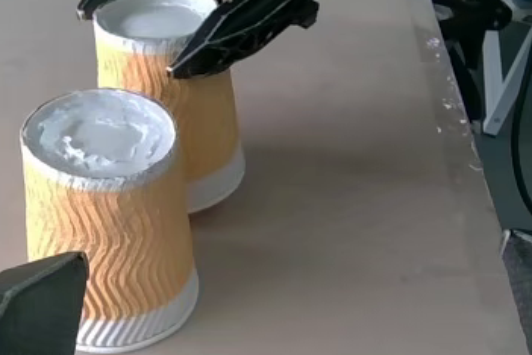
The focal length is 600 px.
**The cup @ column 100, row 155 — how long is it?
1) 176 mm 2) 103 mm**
2

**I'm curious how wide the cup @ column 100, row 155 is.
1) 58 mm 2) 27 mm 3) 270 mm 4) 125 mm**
1

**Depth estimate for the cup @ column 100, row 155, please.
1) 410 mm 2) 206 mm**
2

